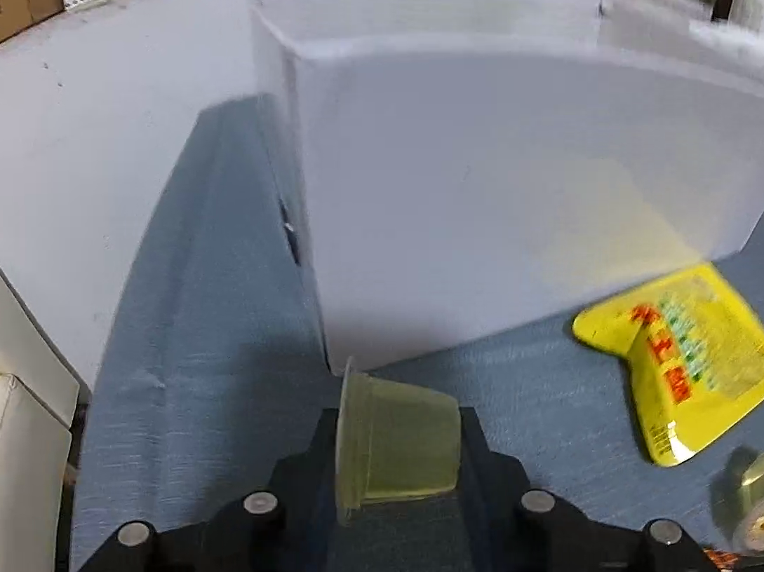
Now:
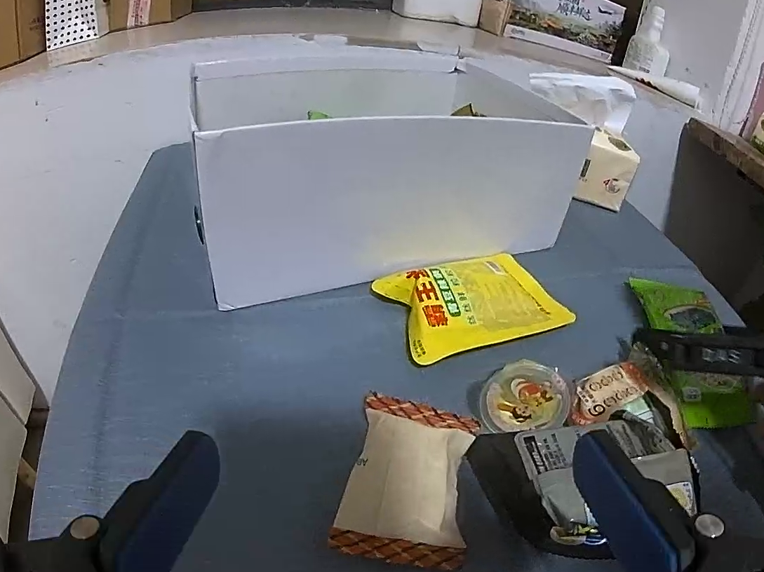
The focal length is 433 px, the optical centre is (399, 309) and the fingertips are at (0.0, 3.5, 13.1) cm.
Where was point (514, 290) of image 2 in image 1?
[735, 325]
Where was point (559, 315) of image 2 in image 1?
out of view
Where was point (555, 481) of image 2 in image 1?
out of view
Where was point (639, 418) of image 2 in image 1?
out of view
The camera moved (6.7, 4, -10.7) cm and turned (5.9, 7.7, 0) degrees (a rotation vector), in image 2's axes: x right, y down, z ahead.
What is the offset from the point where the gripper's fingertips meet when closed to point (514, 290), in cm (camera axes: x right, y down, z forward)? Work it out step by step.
Same point in image 1: (735, 325)
Lens distortion: too large to triangulate
Depth ≈ 30.2 cm
Right of the camera ≈ 8.3 cm
Down from the camera ≈ -1.3 cm
From the fingertips = (right, down, depth) - fingertips = (8.3, -1.3, 30.2) - (0.0, 3.5, 13.1) = (8.3, -4.8, 17.1) cm
Between the fingers? no
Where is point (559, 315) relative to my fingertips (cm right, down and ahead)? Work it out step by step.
Same point in image 1: out of view, so can't triangulate
Depth ≈ 29.1 cm
Right of the camera ≈ 11.3 cm
Down from the camera ≈ 0.4 cm
From the fingertips = (right, down, depth) - fingertips = (11.3, 0.4, 29.1) - (0.0, 3.5, 13.1) = (11.3, -3.1, 16.0) cm
Between the fingers? no
